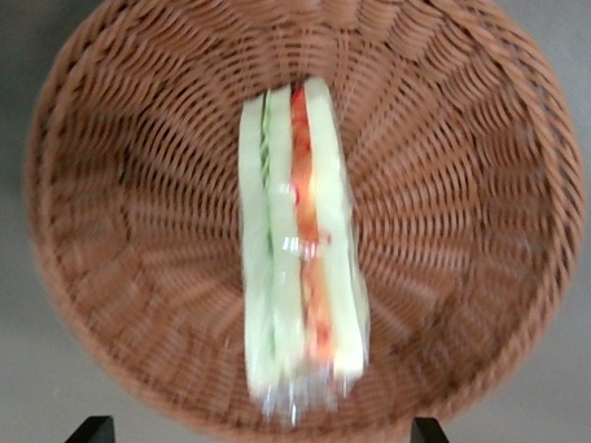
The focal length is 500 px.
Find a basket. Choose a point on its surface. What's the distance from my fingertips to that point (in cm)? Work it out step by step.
Where the fingertips would meet: at (266, 424), depth ~ 16.3 cm
Basket: at (119, 141), depth ~ 28.8 cm
Ahead = object depth - fingertip depth = 28.8 - 16.3 = 12.5 cm
Right of the fingertips ~ -9.4 cm
Down from the fingertips ~ -12.2 cm
Total distance = sqrt(ahead**2 + right**2 + down**2) = sqrt(12.5**2 + (-9.4)**2 + (-12.2)**2) = 19.8 cm
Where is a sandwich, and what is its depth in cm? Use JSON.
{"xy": [301, 242], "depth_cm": 22.4}
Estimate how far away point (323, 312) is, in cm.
21.4
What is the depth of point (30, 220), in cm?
27.3
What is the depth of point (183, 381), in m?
0.332
